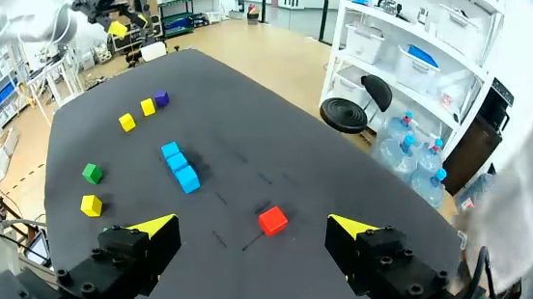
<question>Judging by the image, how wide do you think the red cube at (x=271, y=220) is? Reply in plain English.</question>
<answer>The breadth of the red cube at (x=271, y=220) is about 3.6 centimeters.</answer>
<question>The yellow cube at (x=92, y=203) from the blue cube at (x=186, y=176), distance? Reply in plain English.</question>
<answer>The actual distance between the yellow cube at (x=92, y=203) and the blue cube at (x=186, y=176) is close to 19.4 centimeters.</answer>
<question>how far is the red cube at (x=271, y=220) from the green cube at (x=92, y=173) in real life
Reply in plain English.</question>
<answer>The green cube at (x=92, y=173) and the red cube at (x=271, y=220) sit about 36.3 centimeters from each other.</answer>
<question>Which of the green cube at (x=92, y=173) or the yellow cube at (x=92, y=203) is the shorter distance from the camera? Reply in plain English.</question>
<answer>Out of the green cube at (x=92, y=173) and the yellow cube at (x=92, y=203), closest to the camera is the yellow cube.</answer>
